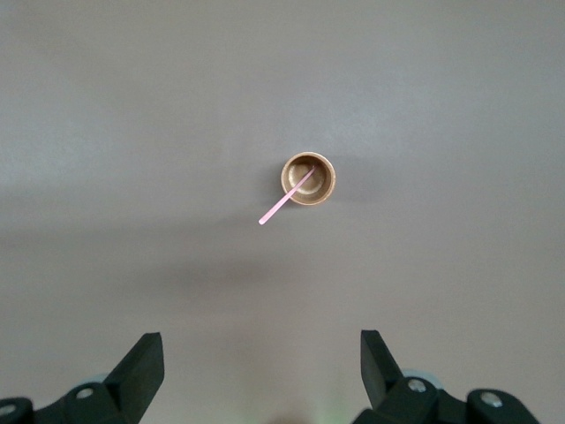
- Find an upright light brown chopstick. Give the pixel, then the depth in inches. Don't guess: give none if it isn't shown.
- none
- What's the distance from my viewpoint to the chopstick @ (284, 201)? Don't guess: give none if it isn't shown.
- about 23.6 inches
